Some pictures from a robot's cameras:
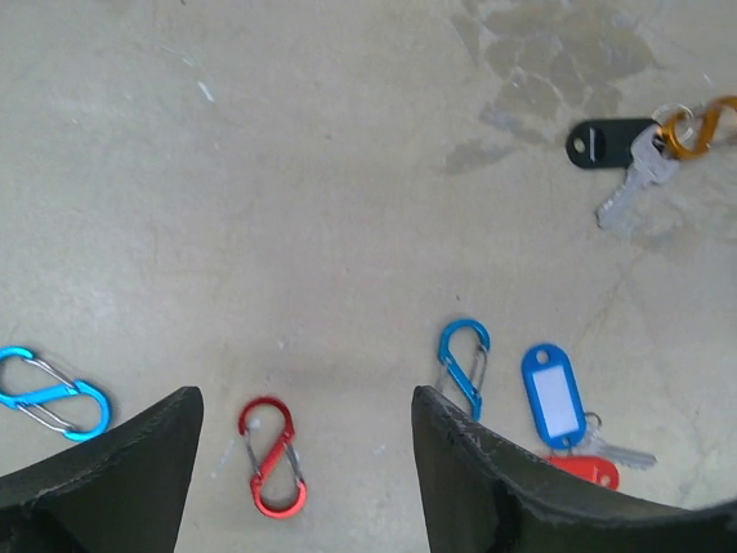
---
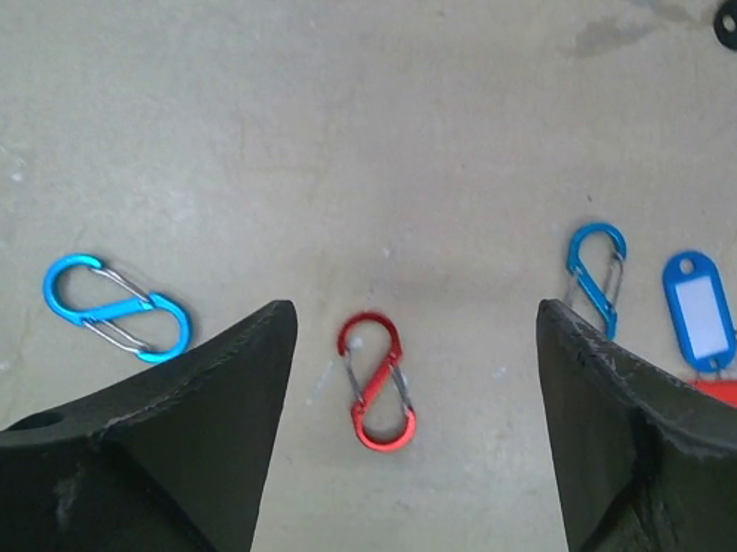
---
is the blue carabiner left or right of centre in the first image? left
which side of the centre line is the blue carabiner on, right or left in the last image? left
